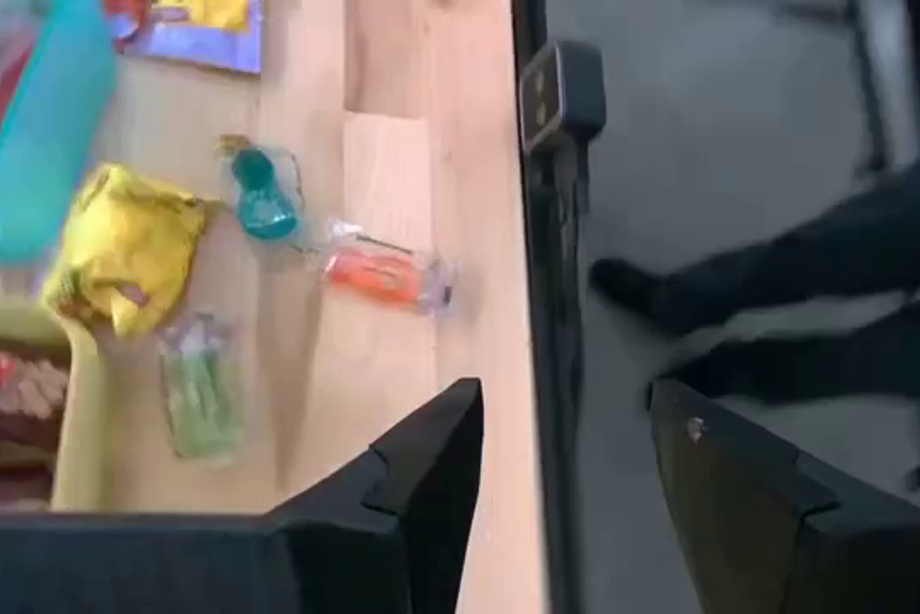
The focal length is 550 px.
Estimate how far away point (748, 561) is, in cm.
7.0
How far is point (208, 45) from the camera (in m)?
0.256
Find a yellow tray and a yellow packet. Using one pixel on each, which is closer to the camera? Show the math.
Yellow tray: at (17, 321), depth ≈ 19.7 cm
Yellow packet: at (135, 224), depth ≈ 22.2 cm
Compare the depths: 19.7 < 22.2
Answer: yellow tray
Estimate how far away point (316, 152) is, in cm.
27.3
